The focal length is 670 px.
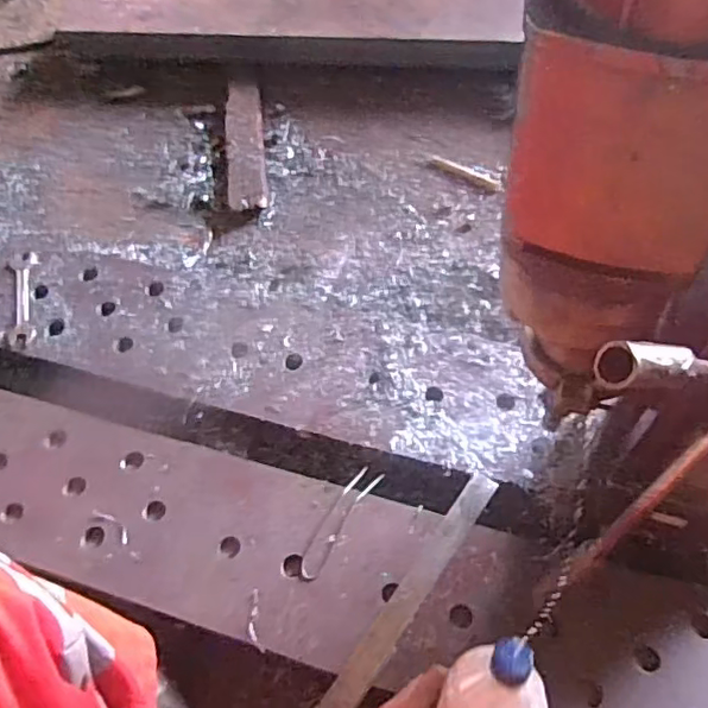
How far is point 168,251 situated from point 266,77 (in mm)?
436

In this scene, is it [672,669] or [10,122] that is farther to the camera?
[10,122]

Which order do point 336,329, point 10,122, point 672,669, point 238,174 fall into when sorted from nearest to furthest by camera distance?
point 672,669 → point 336,329 → point 238,174 → point 10,122

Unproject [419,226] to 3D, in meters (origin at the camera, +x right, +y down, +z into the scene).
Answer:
(0.118, -0.224, 1.151)

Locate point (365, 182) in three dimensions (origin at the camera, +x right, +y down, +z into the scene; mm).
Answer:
(24, -314, 1207)

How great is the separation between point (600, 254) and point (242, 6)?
3.769ft

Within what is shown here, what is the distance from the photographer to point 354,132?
1280 mm

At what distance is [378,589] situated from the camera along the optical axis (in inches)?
29.64

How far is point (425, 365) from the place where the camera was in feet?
2.987

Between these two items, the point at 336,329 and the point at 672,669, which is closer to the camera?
the point at 672,669

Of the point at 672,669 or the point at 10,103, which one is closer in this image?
the point at 672,669

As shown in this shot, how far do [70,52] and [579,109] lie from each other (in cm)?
128.7

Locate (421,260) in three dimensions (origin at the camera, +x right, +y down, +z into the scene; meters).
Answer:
(0.116, -0.158, 1.113)

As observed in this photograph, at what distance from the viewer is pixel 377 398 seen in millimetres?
891

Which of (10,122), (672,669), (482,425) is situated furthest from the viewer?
(10,122)

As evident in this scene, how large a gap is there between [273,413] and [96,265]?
0.380m

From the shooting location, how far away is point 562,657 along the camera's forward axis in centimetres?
70.9

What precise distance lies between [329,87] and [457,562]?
0.977 m

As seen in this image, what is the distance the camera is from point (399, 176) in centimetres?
121.0

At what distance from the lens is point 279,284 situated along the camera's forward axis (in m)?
1.036

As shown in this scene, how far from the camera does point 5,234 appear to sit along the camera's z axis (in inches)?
46.04

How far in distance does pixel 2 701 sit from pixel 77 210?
3.141 ft

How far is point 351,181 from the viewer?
3.981ft
